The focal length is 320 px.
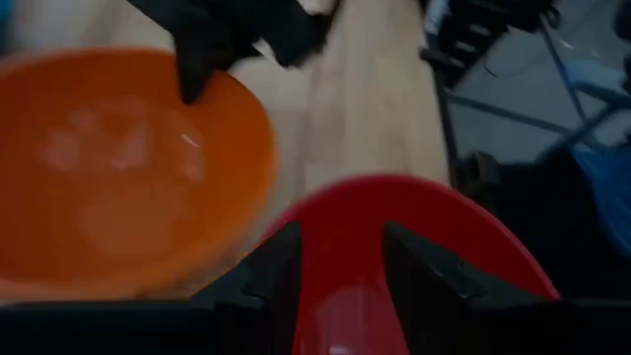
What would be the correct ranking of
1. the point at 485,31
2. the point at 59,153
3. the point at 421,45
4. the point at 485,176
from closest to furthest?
the point at 59,153 < the point at 485,176 < the point at 421,45 < the point at 485,31

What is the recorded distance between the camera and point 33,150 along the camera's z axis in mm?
245

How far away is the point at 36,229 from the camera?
233 mm

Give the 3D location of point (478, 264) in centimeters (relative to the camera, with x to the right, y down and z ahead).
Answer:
(14.1, 7.4, 27.8)

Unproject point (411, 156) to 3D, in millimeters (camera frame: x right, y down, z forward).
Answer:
(123, -32, 419)

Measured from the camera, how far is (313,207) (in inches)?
9.74

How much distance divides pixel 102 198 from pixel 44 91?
0.094m

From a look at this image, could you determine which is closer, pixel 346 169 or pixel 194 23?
pixel 194 23

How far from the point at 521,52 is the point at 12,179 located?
2.751 metres

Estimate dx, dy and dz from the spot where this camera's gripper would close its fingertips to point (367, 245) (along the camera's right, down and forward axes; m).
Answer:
(0.037, 0.043, 0.196)

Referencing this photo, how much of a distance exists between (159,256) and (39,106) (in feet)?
0.487

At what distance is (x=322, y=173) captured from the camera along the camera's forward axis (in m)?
0.370

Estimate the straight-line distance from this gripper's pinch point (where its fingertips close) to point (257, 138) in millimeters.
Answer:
179

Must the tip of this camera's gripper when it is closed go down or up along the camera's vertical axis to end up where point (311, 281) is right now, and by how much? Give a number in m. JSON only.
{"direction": "down", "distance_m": 0.072}

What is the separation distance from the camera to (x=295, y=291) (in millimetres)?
87

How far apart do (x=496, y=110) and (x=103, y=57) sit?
2.027m

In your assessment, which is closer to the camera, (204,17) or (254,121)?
(204,17)

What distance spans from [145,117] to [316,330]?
0.251 m

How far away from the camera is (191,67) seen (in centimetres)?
26.1

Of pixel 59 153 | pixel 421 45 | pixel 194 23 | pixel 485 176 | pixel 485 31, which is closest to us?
pixel 194 23

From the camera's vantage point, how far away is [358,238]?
0.298 meters

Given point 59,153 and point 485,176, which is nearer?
point 59,153

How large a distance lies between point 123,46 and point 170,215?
0.485ft

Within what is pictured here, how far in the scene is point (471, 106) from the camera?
1814mm

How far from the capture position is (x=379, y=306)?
314 millimetres

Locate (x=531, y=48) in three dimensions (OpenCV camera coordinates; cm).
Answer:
(156.3, -96.3, 230.8)

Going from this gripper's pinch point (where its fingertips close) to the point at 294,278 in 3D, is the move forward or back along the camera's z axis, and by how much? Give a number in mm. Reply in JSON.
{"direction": "back", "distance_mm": 24}
